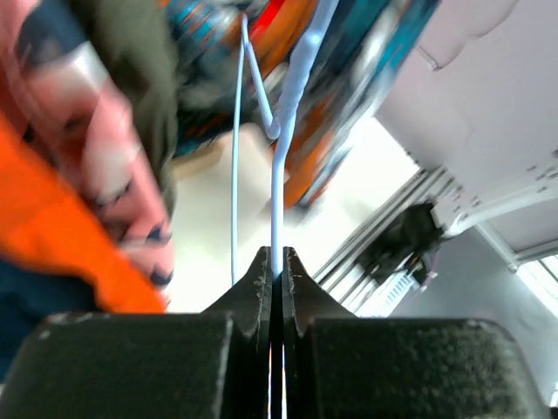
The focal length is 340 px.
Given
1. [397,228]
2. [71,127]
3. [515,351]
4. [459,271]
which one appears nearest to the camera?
[515,351]

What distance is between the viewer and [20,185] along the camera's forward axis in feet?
0.652

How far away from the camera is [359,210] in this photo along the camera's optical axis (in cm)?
73.2

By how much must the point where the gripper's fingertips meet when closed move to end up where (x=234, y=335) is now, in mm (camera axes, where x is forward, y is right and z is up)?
(-110, -3, 4)

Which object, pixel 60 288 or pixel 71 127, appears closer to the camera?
pixel 71 127

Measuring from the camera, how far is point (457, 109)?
0.783 m

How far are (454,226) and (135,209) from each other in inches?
19.34

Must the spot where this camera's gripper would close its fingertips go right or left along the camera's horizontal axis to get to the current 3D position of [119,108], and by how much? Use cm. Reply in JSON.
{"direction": "left", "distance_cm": 9.9}

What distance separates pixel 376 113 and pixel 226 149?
0.468m

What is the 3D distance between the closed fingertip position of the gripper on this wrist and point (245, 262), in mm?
458

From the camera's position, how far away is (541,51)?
2.060ft

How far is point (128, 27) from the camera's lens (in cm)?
20.7

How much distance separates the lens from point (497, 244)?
829 mm

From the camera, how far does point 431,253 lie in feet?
2.448

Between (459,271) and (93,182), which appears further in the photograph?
(459,271)

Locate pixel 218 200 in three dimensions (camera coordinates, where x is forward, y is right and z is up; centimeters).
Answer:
(62.9, -10.9, 2.4)

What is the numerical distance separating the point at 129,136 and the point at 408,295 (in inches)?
24.31

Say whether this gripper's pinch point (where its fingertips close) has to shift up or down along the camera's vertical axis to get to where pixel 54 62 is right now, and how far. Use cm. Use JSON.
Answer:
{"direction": "up", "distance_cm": 10.4}

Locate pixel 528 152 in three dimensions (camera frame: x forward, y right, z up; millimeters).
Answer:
(723, 548, 132)

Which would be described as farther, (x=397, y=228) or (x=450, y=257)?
(x=450, y=257)

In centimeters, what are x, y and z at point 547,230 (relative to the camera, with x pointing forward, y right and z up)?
(76.0, 62.0, -3.8)

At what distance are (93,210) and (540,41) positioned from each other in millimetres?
798

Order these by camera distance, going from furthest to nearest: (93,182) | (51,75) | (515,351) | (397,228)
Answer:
(397,228)
(93,182)
(51,75)
(515,351)

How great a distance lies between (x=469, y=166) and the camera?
82.8 cm

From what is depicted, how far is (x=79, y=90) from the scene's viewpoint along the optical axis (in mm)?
208

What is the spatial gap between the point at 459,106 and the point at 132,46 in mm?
776

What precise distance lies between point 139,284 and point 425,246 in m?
0.485
